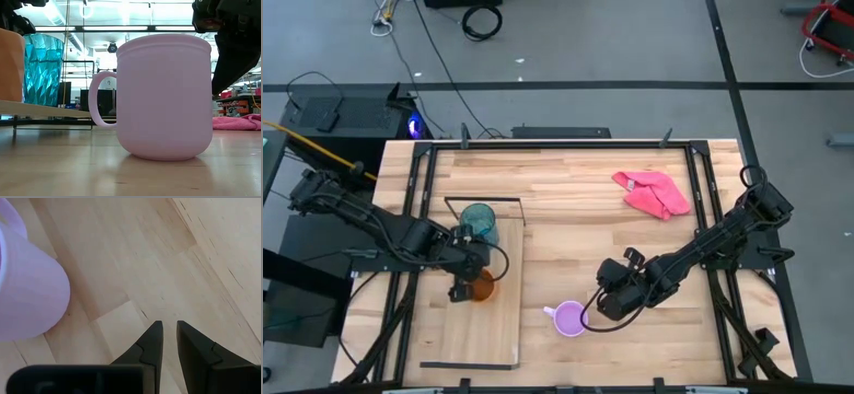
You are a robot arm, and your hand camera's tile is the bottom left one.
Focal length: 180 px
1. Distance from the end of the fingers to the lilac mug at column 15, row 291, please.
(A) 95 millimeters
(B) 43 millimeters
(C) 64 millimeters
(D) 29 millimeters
A
